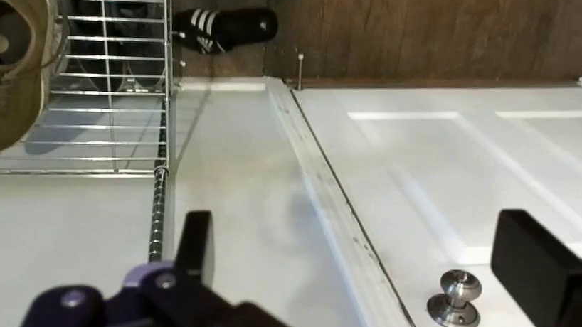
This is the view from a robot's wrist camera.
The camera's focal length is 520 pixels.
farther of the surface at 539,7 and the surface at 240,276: The surface at 539,7.
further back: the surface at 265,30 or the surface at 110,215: The surface at 265,30.
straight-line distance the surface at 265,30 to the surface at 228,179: 60.8cm.
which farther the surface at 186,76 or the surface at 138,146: The surface at 186,76.
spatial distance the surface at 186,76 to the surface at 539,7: 108.4cm.
